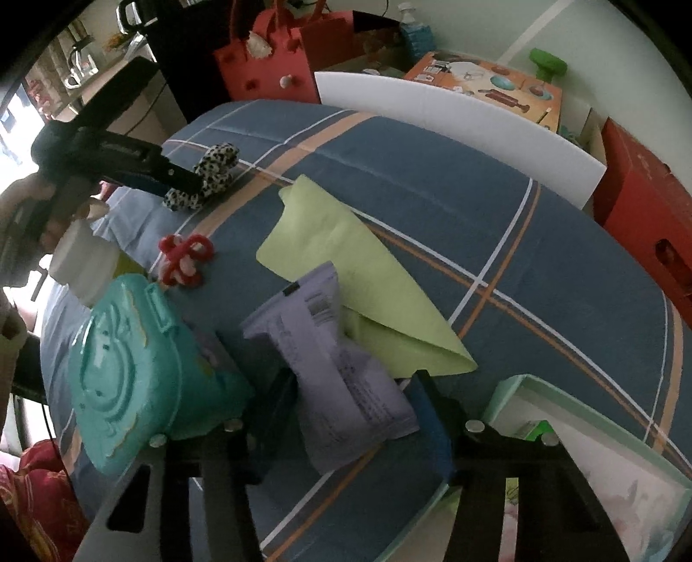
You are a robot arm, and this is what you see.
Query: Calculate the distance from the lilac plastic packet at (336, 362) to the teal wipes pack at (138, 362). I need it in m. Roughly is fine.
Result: It comes to 0.08 meters.
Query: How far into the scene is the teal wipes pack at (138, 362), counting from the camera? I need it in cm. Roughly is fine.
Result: Roughly 7 centimeters from the viewpoint.
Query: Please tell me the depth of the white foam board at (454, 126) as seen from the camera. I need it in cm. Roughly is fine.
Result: Close to 24 centimeters.
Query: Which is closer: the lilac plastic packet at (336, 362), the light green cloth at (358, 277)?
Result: The nearer one is the lilac plastic packet.
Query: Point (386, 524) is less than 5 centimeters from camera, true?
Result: Nope
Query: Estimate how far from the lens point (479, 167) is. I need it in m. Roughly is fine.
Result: I'd estimate 0.20 meters.
